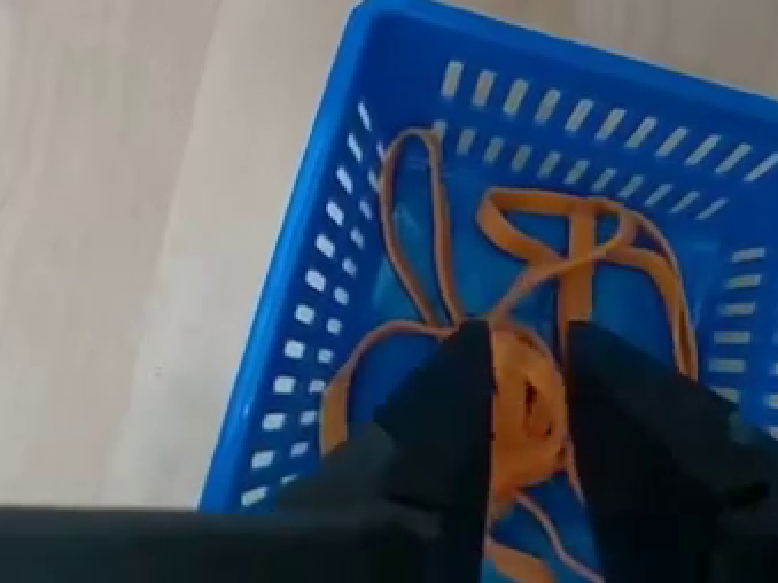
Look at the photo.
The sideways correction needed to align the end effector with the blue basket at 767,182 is 2.3 in to the right.
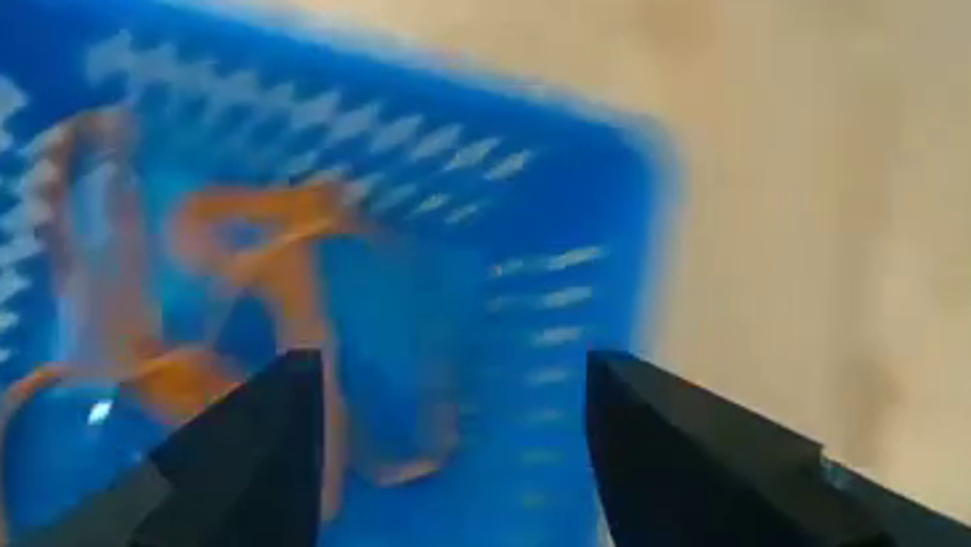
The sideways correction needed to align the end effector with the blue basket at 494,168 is 0.4 in to the right.
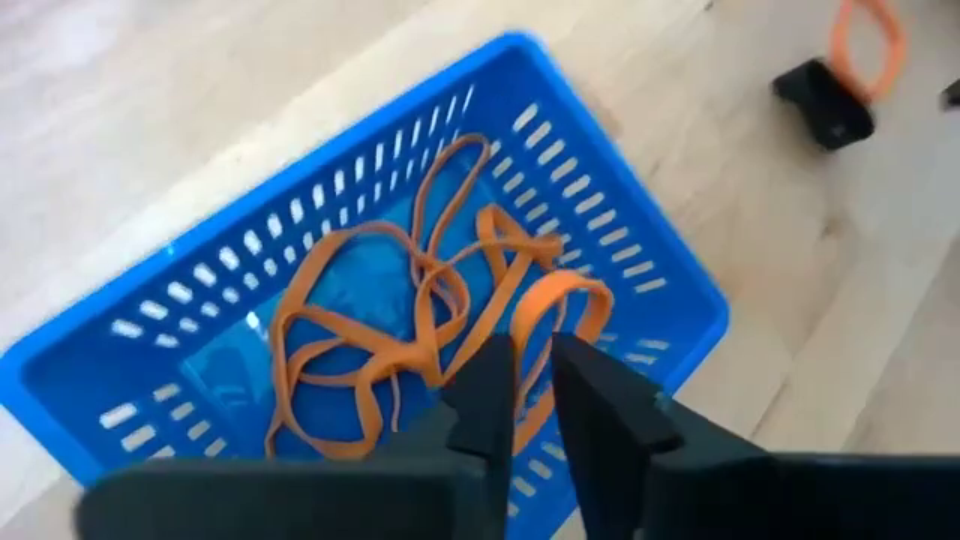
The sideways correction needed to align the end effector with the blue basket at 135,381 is 3.9 in to the left.
